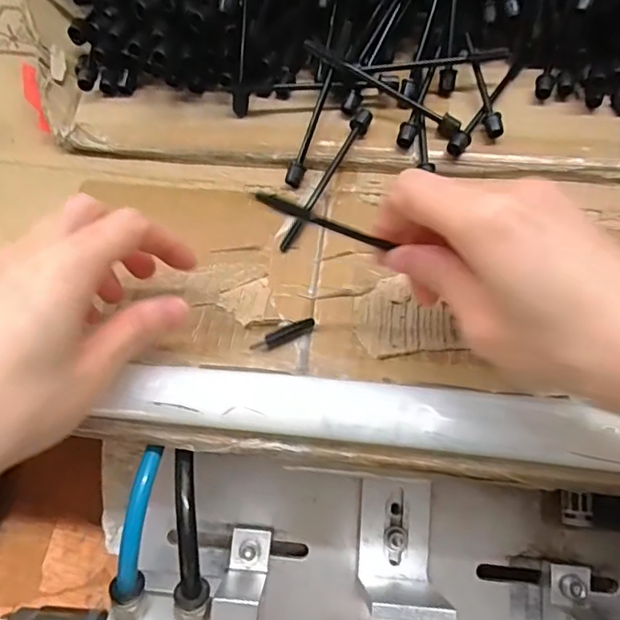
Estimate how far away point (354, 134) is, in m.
0.29
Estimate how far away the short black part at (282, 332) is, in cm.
25.7
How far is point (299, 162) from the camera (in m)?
0.31
